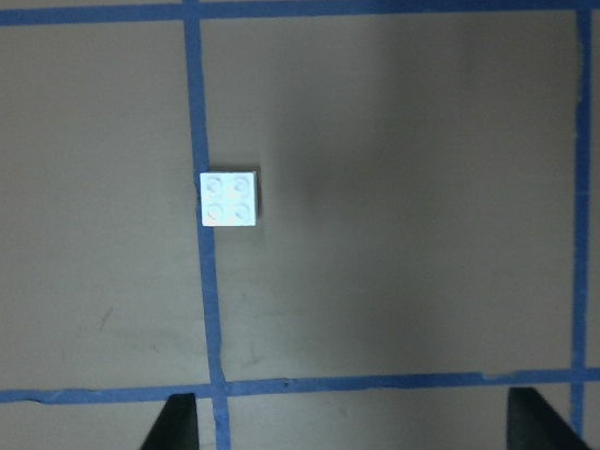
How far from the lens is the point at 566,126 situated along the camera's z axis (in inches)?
12.47

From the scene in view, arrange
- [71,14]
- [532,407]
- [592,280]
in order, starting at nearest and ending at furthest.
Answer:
[532,407] < [71,14] < [592,280]

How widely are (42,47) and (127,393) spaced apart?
229 millimetres

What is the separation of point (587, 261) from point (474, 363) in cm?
10.0

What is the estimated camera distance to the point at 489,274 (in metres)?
0.33

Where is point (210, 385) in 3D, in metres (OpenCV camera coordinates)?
(-0.061, 0.108, 0.345)

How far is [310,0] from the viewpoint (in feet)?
1.00

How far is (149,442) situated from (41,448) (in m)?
0.29

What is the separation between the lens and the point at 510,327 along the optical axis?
0.34 meters

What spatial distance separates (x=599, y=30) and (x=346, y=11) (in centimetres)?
15.7

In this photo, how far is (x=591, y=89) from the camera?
1.027 feet

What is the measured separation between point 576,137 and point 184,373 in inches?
11.69

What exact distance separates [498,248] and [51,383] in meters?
0.31

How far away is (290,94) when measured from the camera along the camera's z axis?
315 mm

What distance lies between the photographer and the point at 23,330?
0.34 meters

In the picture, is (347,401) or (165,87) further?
(347,401)

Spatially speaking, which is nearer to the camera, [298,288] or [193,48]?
[193,48]

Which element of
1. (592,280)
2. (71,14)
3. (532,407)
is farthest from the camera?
(592,280)

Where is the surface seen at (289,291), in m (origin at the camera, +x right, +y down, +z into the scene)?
(-0.007, 0.044, 0.335)

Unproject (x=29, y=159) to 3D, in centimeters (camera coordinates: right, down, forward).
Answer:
(-17.1, -4.1, 32.3)

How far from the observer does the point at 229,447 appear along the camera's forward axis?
351 millimetres

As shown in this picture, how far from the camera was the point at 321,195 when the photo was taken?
12.80 inches

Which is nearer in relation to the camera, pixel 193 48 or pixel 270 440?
pixel 193 48
